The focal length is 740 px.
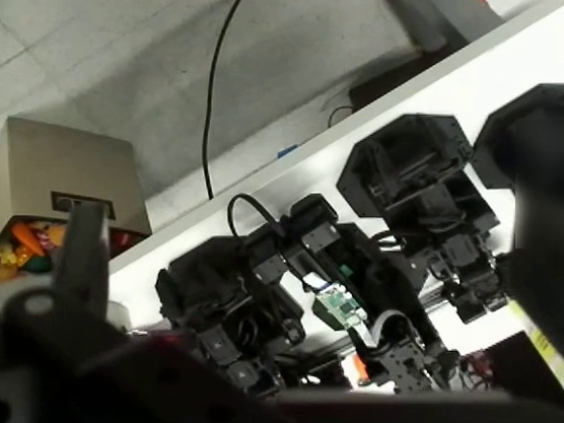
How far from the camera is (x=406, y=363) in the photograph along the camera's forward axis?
0.85 meters

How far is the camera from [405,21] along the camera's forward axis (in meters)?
1.46

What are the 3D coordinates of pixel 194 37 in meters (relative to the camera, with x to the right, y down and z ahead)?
(-0.163, -0.325, 1.357)

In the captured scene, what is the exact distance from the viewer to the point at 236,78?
4.751ft

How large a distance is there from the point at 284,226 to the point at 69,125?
765 millimetres

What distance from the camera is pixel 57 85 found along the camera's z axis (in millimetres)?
1344

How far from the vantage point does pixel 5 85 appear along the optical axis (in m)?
1.32

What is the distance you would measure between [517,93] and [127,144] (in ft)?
2.76

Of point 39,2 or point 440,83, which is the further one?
point 39,2

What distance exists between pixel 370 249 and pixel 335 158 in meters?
0.12

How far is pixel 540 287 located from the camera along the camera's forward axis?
16.6 cm

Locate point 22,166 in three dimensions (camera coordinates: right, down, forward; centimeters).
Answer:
(-46.0, -7.8, 127.3)

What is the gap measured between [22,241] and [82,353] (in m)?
1.26

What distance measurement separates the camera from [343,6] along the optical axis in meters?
1.42

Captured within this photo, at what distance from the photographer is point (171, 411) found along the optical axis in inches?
3.54

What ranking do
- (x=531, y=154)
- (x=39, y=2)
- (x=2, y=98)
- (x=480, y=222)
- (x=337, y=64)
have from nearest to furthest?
1. (x=480, y=222)
2. (x=531, y=154)
3. (x=39, y=2)
4. (x=2, y=98)
5. (x=337, y=64)

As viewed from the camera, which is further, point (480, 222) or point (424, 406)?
point (480, 222)

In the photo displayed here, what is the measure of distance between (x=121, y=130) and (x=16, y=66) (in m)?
0.24

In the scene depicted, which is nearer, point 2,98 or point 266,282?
point 266,282

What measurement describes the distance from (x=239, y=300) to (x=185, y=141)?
0.78 m

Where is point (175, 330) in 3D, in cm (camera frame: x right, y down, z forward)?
(-12.1, 13.4, 84.8)

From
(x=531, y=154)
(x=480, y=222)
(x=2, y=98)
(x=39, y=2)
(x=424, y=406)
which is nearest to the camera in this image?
(x=424, y=406)

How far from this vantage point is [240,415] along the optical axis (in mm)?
91
